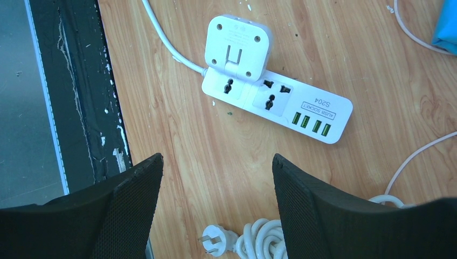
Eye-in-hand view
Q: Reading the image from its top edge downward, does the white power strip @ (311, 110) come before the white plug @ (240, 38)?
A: no
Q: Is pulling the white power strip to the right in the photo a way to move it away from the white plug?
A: yes
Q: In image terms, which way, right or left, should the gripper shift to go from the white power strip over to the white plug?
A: left
